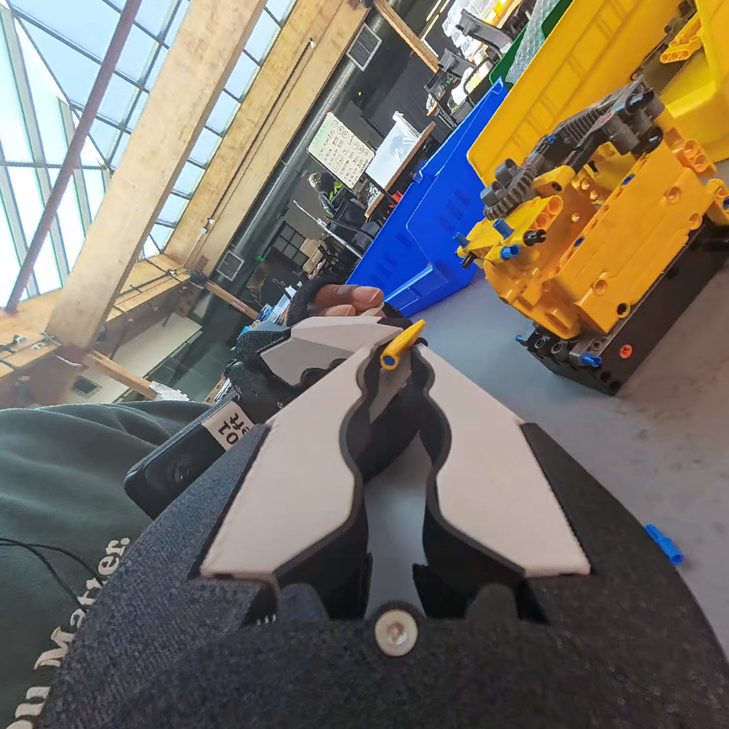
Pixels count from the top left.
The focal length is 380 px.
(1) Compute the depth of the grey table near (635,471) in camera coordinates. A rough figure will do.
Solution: 151 mm
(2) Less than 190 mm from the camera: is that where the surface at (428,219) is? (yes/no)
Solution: no
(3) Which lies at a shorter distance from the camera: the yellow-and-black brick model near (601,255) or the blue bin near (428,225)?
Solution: the yellow-and-black brick model
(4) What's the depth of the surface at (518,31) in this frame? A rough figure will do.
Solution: 3311 mm
